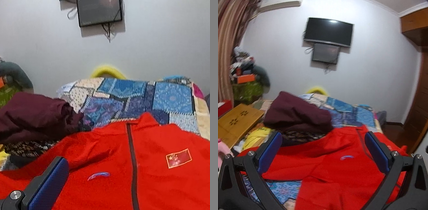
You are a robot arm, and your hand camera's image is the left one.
Which has more distance from the camera: the bed at x=133, y=97 or the surface at x=113, y=120?
(1) the bed at x=133, y=97
(2) the surface at x=113, y=120

1

Which has more distance from the camera: the surface at x=75, y=108 or the surface at x=176, y=35?
(1) the surface at x=75, y=108
(2) the surface at x=176, y=35

2

Which has more distance from the camera: the surface at x=109, y=74 or the surface at x=63, y=147?
(1) the surface at x=63, y=147
(2) the surface at x=109, y=74

2

Which has more distance from the camera: the surface at x=131, y=34 or the surface at x=64, y=155?
(1) the surface at x=131, y=34
(2) the surface at x=64, y=155

1

how far is it the surface at x=176, y=35 to the bed at x=133, y=97
(1) 178 cm
(2) 96 cm

2

